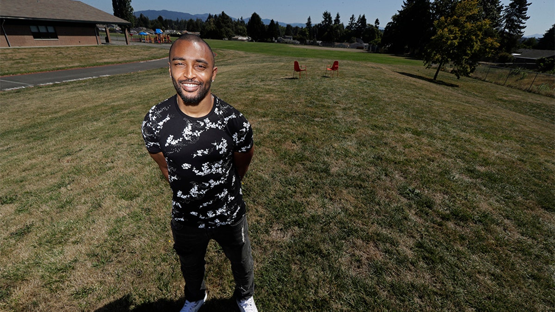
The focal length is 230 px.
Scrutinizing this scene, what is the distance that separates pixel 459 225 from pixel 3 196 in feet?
28.3

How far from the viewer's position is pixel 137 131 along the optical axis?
7230mm

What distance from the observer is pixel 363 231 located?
361cm

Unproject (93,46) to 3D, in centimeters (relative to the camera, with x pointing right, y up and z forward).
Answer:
(-2565, 1523, 3191)

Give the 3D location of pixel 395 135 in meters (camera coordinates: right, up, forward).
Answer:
(3.55, 0.61, 6.87)

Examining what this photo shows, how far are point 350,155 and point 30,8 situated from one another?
47.1 m

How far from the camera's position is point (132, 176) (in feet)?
16.3

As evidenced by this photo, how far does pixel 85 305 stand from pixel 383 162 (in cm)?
573

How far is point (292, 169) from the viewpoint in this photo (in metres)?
5.21

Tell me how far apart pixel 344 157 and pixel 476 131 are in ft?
18.1

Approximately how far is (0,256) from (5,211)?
5.04 ft

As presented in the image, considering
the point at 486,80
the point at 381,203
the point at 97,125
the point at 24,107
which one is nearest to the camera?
the point at 381,203

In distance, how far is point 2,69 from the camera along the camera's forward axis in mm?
19609

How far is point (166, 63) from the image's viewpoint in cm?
2684

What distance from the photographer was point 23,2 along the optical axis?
3130 cm

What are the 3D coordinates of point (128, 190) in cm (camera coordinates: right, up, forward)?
(-296, -68, 454)

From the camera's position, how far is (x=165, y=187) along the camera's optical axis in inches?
181

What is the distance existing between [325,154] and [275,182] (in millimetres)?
1718

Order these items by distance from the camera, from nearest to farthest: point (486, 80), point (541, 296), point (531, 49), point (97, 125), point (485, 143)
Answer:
point (541, 296) < point (485, 143) < point (97, 125) < point (486, 80) < point (531, 49)

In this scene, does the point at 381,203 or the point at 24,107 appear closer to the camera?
the point at 381,203

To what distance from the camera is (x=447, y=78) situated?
76.9 feet

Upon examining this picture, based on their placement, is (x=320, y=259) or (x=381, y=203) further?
(x=381, y=203)

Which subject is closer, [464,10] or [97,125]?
[97,125]
